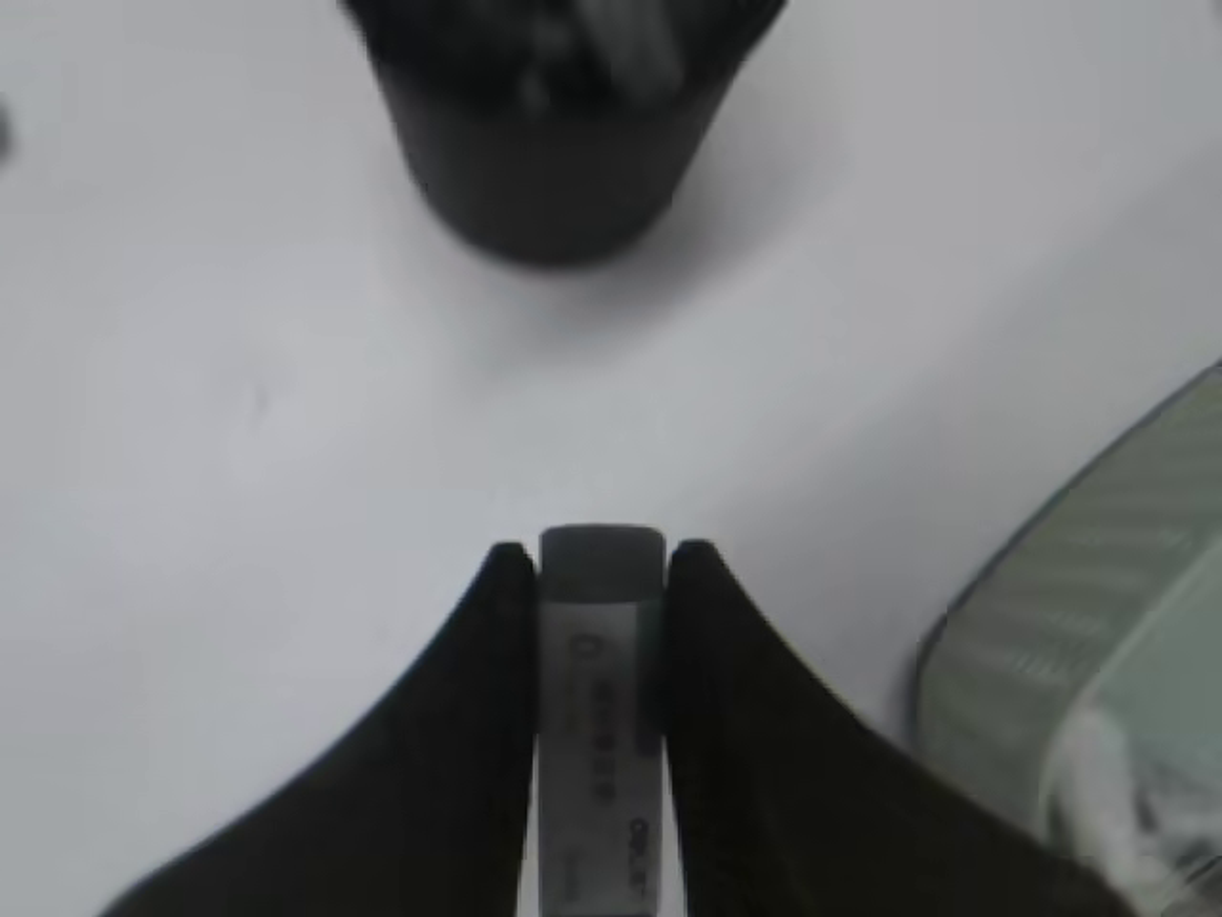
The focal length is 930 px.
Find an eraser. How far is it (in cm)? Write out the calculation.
Position in the image: (602, 709)
Endpoints: (539, 720), (657, 721)
Apparent size = sqrt((657 - 539)^2 + (721 - 720)^2) = 118 px
True size ≈ 1.4 cm
Distance = focal length * true size / apparent size = 930 * 1.4 / 118 = 11.0 cm
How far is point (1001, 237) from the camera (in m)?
0.237
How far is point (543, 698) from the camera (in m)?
0.108
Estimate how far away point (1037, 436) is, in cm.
24.0
